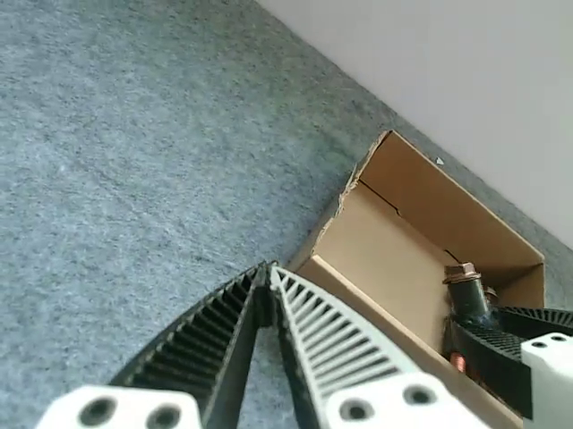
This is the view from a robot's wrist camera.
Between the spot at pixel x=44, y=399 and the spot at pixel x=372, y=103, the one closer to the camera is the spot at pixel x=44, y=399.
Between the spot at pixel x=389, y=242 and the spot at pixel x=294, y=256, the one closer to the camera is the spot at pixel x=294, y=256.
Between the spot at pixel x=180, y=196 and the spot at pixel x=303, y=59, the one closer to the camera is the spot at pixel x=180, y=196.
